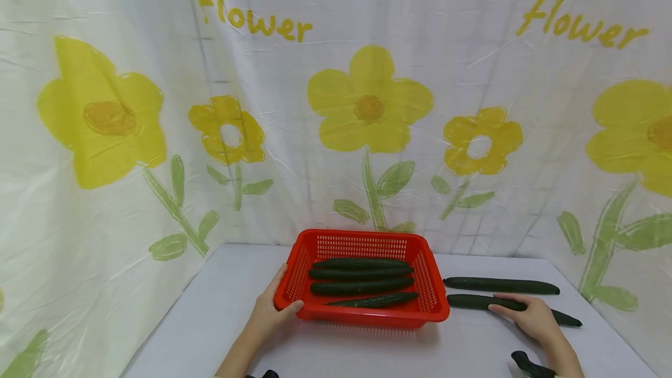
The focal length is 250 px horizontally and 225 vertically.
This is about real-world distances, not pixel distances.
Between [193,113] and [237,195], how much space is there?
9.56 inches

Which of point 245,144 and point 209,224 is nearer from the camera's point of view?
point 245,144

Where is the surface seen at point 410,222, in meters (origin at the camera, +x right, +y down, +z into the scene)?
(0.199, 0.103, 0.700)

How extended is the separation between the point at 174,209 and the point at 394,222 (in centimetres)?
55.3

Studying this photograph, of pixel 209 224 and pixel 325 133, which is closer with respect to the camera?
pixel 325 133

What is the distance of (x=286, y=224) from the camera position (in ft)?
2.44

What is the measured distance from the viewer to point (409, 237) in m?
0.66

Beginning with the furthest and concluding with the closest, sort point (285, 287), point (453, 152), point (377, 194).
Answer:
point (377, 194) → point (453, 152) → point (285, 287)

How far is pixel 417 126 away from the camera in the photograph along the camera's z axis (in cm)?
55.8

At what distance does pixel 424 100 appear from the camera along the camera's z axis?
0.53 meters

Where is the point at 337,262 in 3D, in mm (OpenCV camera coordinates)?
(-7, 224, 685)

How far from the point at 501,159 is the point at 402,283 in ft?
1.35

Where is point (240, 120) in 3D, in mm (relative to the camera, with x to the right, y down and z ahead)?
(-229, -176, 572)

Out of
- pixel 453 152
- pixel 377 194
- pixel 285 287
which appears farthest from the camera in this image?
pixel 377 194

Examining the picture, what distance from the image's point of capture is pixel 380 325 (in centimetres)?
51.2

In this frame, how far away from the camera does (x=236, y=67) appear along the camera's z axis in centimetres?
50.7

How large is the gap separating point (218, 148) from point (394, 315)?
0.57m

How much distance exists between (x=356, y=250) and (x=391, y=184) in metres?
0.22

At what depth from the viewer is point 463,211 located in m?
0.66

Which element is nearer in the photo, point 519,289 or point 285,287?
point 285,287

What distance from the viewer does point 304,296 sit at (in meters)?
0.60

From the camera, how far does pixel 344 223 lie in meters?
0.72

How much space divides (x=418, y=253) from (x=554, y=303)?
0.34m
